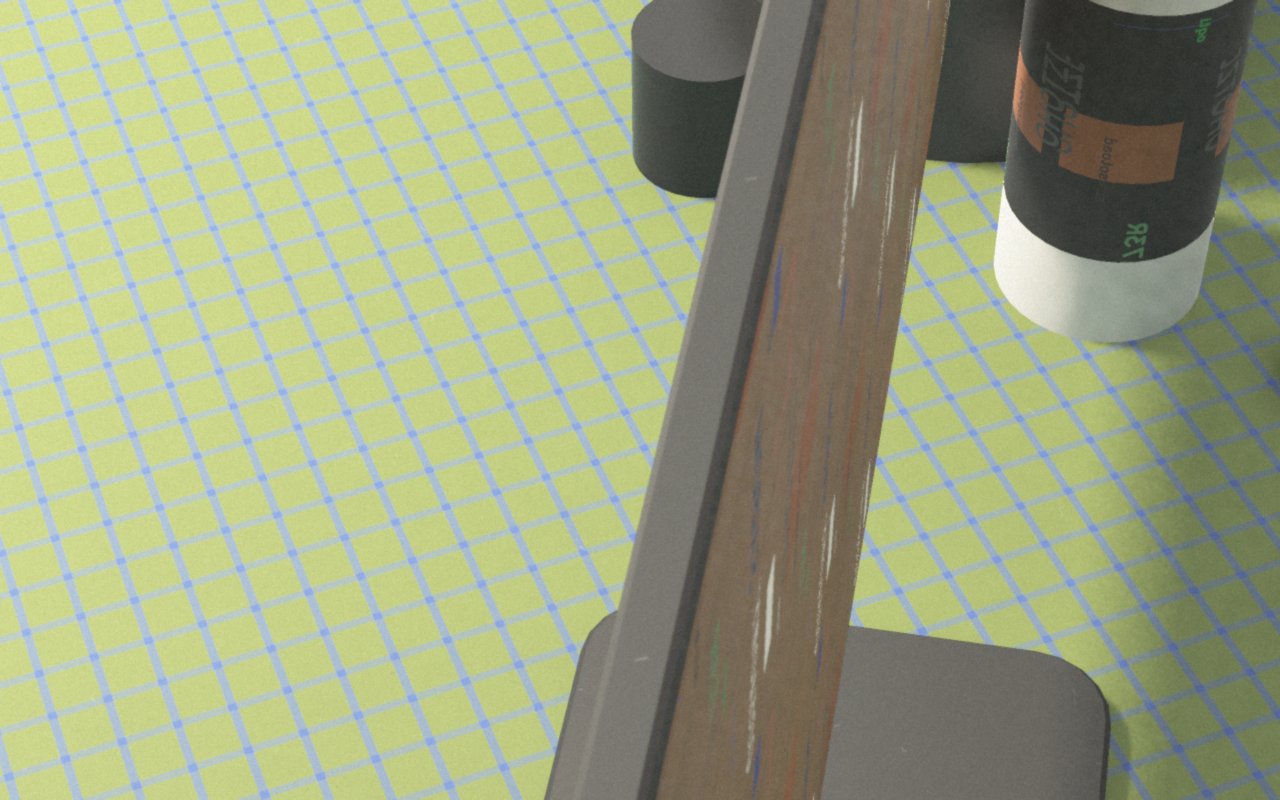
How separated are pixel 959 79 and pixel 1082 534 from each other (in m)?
0.193

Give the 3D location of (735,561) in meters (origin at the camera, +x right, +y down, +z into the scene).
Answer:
(0.013, 0.022, 0.367)

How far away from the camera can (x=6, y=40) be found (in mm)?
1109

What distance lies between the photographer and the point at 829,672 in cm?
67.5

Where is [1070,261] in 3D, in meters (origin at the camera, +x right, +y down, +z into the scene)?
(0.151, -0.049, 0.965)

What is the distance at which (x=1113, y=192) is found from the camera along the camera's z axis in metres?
0.936

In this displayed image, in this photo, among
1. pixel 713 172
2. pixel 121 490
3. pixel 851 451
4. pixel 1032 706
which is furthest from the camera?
pixel 713 172

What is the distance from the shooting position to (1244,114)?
107.3cm

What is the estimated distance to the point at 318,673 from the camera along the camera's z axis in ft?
2.919

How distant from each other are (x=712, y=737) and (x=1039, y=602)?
555 millimetres

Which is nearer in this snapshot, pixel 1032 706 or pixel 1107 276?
pixel 1032 706

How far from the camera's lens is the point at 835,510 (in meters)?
0.605

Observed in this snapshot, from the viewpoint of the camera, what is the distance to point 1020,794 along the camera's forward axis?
84.4cm

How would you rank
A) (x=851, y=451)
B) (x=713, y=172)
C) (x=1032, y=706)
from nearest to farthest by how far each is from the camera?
(x=851, y=451)
(x=1032, y=706)
(x=713, y=172)

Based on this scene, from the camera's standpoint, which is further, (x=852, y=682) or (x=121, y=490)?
(x=121, y=490)

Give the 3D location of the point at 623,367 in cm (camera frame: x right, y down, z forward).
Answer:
(-0.6, -1.2, 98.2)

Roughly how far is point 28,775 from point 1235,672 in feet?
1.268

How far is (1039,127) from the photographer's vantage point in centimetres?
93.7

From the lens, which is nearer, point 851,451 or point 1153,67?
point 851,451

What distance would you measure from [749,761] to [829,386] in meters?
0.105

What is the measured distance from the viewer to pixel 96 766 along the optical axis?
0.865 m

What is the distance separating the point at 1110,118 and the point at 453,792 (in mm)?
310

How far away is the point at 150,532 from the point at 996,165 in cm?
35.3
